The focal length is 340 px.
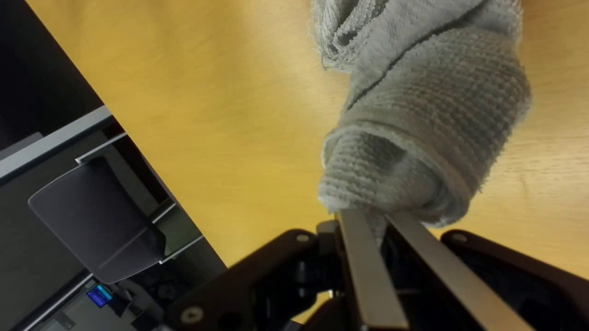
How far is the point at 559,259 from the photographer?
0.339m

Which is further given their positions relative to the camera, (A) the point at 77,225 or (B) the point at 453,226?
(A) the point at 77,225

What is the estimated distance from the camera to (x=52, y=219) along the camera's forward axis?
1.459m

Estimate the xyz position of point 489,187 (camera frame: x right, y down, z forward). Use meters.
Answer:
(0.192, 0.020, 0.336)

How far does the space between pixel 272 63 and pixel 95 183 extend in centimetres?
137.1

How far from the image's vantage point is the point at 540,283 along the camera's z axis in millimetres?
99

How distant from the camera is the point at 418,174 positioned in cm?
13.9

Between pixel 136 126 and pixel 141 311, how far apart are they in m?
3.866

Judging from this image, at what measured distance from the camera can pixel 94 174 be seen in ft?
4.774

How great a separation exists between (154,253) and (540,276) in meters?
1.734

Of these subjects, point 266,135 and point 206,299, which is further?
point 266,135

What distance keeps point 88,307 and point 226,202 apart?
3760 millimetres

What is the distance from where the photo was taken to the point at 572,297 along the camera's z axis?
9.3cm

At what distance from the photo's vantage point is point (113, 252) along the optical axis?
1573mm

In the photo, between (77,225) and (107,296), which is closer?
(77,225)

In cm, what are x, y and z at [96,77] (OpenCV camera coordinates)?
(-40.9, -18.6, 69.3)

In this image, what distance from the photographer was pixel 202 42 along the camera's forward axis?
441mm
